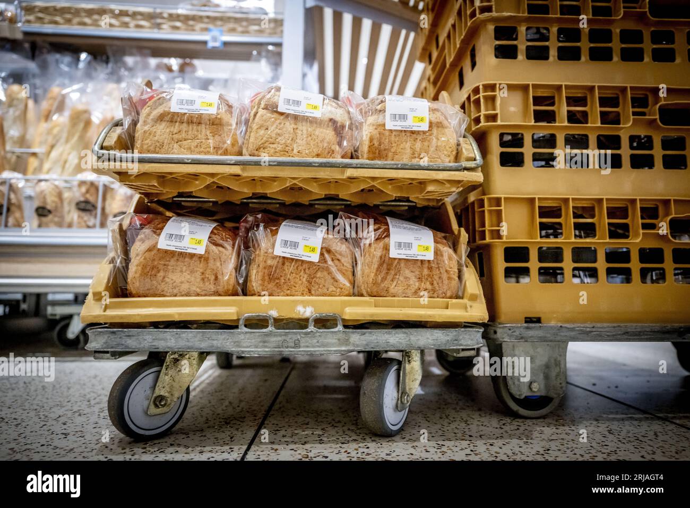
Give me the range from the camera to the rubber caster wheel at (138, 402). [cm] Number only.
46.8

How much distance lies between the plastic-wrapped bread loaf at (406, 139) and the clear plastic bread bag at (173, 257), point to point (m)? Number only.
0.289

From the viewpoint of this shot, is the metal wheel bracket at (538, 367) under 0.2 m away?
No.

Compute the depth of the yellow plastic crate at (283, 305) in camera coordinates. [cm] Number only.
46.9

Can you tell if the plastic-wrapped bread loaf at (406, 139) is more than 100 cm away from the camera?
No.

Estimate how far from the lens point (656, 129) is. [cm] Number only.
56.1

